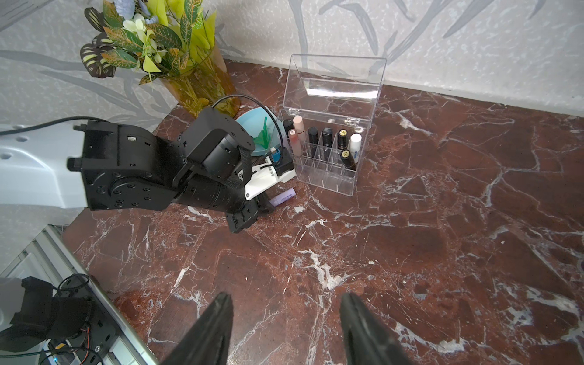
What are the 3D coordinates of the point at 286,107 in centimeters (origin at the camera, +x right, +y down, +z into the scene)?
(0.3, -14.4, 41.9)

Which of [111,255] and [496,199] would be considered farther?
[111,255]

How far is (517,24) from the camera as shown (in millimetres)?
362

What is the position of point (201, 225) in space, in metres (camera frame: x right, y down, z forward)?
(-0.184, 0.086, 0.456)

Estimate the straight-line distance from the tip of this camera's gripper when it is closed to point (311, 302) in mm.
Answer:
284

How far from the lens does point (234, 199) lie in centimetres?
31.8

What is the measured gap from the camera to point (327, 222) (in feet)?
1.298

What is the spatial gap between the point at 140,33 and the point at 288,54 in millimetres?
403

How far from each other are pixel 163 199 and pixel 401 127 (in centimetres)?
46.9

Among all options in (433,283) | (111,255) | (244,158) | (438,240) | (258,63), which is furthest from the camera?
(258,63)

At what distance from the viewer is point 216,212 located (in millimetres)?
463

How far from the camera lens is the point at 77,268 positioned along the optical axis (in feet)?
1.577

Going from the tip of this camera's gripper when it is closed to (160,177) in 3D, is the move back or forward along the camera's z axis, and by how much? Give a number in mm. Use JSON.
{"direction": "forward", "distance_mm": 125}

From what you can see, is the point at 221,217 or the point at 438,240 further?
the point at 221,217

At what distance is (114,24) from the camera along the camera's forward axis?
1.378 ft

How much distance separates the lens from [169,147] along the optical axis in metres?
0.261

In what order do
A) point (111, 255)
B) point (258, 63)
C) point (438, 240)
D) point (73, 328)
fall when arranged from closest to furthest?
point (438, 240) → point (73, 328) → point (111, 255) → point (258, 63)

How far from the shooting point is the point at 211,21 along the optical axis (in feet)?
1.572

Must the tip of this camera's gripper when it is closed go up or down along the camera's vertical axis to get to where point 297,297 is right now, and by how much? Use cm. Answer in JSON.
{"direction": "down", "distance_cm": 13.0}

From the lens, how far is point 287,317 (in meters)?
0.340

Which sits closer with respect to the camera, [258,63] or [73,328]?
[73,328]

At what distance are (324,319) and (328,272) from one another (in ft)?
0.218

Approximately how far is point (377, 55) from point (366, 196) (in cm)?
35.1

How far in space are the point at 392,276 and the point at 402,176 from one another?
0.177m

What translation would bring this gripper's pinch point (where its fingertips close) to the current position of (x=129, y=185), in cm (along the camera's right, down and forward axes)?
(-15.5, -4.9, 10.9)

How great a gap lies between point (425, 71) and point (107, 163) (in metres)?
0.625

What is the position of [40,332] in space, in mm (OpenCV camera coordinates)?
(-394, 225, 332)
